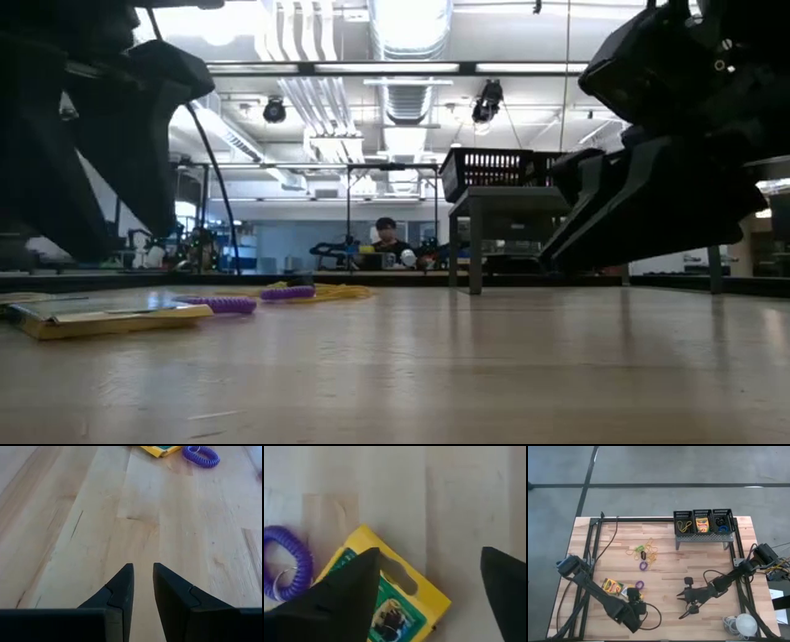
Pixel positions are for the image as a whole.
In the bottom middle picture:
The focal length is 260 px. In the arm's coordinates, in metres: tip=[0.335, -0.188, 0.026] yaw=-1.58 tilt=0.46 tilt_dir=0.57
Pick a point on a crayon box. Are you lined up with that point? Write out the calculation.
Crayon box: pixel (399, 604)
Where the gripper would land: (444, 547)
Offset right in the picture ≈ -0.023 m
Offset up in the picture ≈ -0.030 m
Picture right, in the arm's axes = (cos(yaw), sin(yaw)) = (cos(-1.58), sin(-1.58)) = (-0.009, -1.000)
Picture up, in the arm's axes = (-sin(yaw), cos(yaw)) = (1.000, -0.009)
Move = offset right * picture right + offset up * picture up = -0.023 * (-0.009, -1.000) + (-0.030) * (1.000, -0.009) = (-0.030, 0.023) m
Target = tip + move = (0.335, -0.188) + (-0.030, 0.023) = (0.305, -0.165) m
Distance to move = sqrt((-0.030)^2 + 0.023^2) = 0.038 m
Lined up (within 0.02 m)? 0.038 >= 0.02, so no
